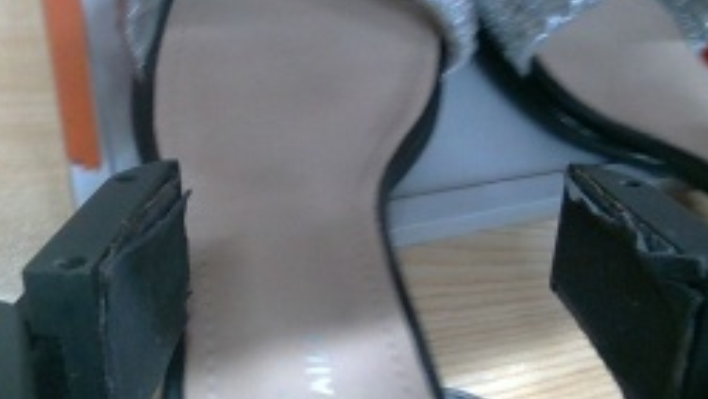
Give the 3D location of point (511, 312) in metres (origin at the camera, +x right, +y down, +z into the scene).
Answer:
(0.046, 0.033, 0.180)

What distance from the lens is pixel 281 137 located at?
0.487 feet

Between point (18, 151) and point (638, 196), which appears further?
point (18, 151)

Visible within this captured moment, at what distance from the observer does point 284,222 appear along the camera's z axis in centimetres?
12.9

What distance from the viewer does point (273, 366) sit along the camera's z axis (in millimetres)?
104

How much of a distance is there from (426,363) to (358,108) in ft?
0.246

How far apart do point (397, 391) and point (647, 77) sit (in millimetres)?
155

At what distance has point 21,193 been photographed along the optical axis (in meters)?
0.147

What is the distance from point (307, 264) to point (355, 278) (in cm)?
1.0

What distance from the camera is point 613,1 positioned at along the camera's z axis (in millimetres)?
223

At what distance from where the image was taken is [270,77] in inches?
6.24

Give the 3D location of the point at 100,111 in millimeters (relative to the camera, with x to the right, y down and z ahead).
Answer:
(-63, -22, 152)

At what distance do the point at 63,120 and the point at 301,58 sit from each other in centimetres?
6.2

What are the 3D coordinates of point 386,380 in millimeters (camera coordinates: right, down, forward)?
(6, 32, 109)

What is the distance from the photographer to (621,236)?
0.286 feet

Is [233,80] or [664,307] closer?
[664,307]

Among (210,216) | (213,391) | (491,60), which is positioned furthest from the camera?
(491,60)

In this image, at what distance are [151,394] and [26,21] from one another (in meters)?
0.125

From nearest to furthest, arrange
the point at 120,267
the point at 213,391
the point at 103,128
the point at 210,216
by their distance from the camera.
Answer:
the point at 120,267 < the point at 213,391 < the point at 210,216 < the point at 103,128

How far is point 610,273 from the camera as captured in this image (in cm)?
9.1

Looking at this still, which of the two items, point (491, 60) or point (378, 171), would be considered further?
point (491, 60)

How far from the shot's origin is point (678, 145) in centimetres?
19.1

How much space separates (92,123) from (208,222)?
0.134ft
